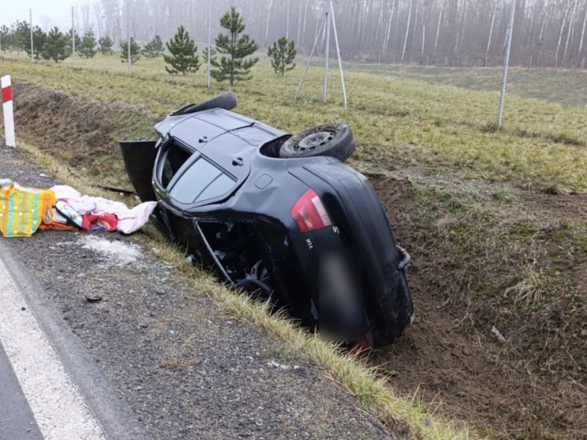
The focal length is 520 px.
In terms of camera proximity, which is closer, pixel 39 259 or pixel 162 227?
pixel 39 259

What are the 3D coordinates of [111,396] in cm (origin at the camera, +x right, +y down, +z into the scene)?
(-85, 83, 244)

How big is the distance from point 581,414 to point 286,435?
257 cm

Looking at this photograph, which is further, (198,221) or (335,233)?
(198,221)

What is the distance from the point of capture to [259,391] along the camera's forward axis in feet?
8.34

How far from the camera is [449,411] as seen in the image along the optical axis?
381 cm

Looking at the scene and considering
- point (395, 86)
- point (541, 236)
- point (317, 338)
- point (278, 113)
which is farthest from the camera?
point (395, 86)

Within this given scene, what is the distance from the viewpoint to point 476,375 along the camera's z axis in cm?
425

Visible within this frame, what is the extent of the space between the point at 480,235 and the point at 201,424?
3866 millimetres

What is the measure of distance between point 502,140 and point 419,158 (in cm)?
251

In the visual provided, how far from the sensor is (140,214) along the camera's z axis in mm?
4937

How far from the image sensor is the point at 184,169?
4669mm

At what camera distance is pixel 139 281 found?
12.3 ft

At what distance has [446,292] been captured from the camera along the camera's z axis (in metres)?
5.08

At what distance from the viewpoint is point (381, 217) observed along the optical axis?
146 inches

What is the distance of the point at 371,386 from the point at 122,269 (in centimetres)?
214

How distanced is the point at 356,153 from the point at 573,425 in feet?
17.1

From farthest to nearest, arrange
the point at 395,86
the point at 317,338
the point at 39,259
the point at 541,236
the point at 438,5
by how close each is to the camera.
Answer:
the point at 438,5 > the point at 395,86 > the point at 541,236 > the point at 39,259 > the point at 317,338

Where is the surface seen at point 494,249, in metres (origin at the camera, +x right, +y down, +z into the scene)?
(1.96, 0.29, 5.07)

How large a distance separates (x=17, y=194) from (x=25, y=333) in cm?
196

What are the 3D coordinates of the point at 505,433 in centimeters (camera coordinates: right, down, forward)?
(150, 151, 368)

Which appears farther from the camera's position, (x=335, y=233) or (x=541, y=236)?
(x=541, y=236)

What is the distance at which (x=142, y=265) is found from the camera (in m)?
4.06
